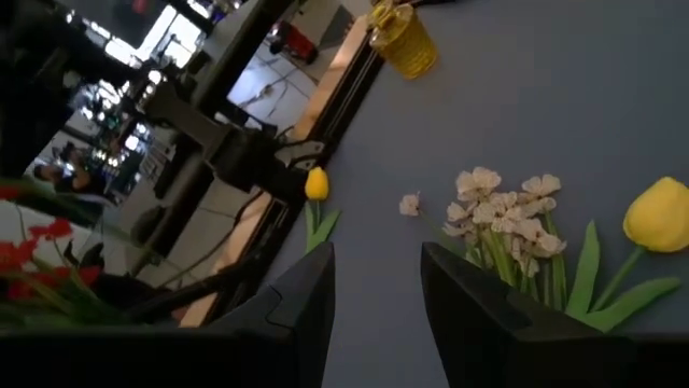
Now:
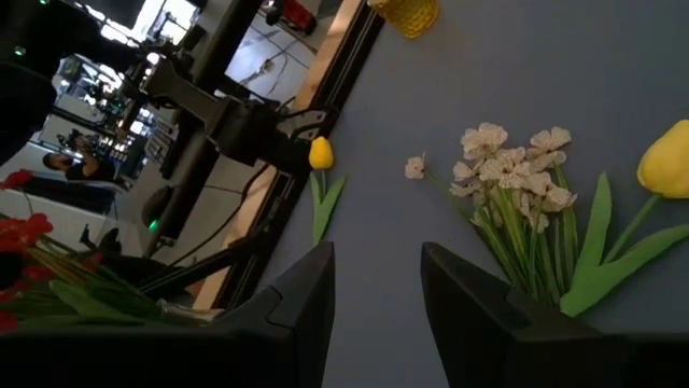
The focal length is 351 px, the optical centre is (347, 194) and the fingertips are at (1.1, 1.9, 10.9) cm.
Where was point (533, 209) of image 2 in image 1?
[524, 254]
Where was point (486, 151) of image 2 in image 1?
[479, 194]
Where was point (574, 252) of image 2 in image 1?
[563, 299]
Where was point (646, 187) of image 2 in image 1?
[631, 239]
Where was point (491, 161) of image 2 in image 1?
[484, 204]
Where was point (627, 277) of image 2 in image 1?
[614, 327]
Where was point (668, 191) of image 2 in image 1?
[652, 244]
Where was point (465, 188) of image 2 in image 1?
[458, 228]
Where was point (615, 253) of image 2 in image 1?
[602, 303]
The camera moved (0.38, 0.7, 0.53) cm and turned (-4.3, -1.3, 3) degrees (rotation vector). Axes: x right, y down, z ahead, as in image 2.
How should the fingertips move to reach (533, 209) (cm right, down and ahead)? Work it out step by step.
Match in image 1: (524, 254)
Lens distortion: small
Corrected for the turn = (524, 254) rotated by (4.3, 1.3, -3) degrees = (535, 218)
Disparity in y = 218 - 209 = 9 px, too small to triangulate
Depth by eye: about 25.5 cm
Right of the camera = (x - centre x) * depth / focal length = (533 - 347) * 25.5 / 351 = 13.5 cm
Down from the camera = (y - centre y) * depth / focal length = (209 - 194) * 25.5 / 351 = 1.1 cm
From the fingertips = (right, down, depth) - fingertips = (13.5, 1.1, 25.5) - (1.1, 1.9, 10.9) = (12.4, -0.8, 14.6) cm
If I closed now, would that point be between the fingertips? no
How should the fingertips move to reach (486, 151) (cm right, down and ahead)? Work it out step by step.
Match in image 1: (479, 194)
Lens distortion: small
Corrected for the turn = (479, 194) rotated by (4.3, 1.3, -3) degrees = (488, 160)
Disparity in y = 160 - 151 = 9 px, too small to triangulate
Depth by eye: about 29.4 cm
Right of the camera = (x - centre x) * depth / focal length = (486 - 347) * 29.4 / 351 = 11.6 cm
Down from the camera = (y - centre y) * depth / focal length = (151 - 194) * 29.4 / 351 = -3.6 cm
From the fingertips = (right, down, depth) - fingertips = (11.6, -3.6, 29.4) - (1.1, 1.9, 10.9) = (10.5, -5.5, 18.5) cm
If I closed now, would that point be between the fingertips? no
